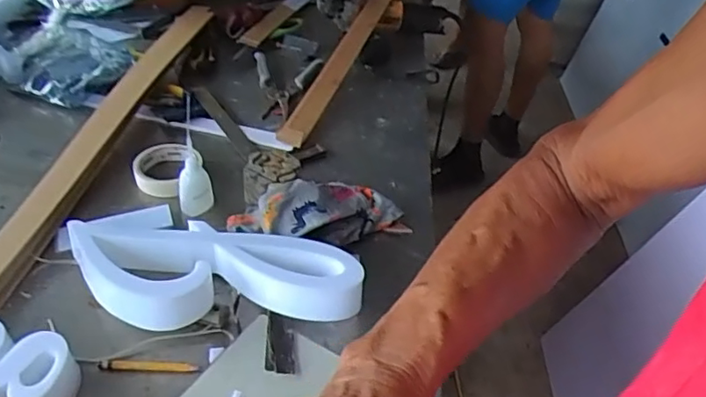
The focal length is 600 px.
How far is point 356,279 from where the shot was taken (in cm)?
61.2

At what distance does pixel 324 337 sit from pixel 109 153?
0.451 metres

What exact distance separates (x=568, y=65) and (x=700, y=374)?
2.552 meters

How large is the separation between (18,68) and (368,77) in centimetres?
57.8

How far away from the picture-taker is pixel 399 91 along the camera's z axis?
1080 mm

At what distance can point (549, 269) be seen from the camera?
38.1 centimetres

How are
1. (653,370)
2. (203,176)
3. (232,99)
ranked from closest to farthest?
1. (653,370)
2. (203,176)
3. (232,99)

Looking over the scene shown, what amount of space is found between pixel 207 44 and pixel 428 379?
0.940 m

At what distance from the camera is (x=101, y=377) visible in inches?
22.88

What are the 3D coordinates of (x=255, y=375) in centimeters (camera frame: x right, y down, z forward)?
(-9.4, 17.2, 58.1)

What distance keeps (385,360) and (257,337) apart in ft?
1.096

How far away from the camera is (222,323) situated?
2.050 feet

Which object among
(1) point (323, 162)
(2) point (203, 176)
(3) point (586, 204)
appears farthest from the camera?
(1) point (323, 162)

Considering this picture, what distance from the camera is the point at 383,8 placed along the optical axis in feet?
3.926

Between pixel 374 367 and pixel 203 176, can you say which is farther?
pixel 203 176

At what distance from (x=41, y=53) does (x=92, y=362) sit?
669 mm

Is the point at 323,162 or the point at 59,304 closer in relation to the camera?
the point at 59,304

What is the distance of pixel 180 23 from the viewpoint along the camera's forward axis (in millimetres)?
1125

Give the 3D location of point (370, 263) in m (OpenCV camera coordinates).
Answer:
(0.021, 0.077, 0.717)

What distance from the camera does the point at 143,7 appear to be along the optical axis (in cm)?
118.6

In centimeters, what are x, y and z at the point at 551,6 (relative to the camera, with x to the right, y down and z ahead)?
(73.3, -71.0, 221.3)

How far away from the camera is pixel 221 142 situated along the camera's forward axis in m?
0.901

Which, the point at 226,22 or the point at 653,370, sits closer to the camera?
the point at 653,370
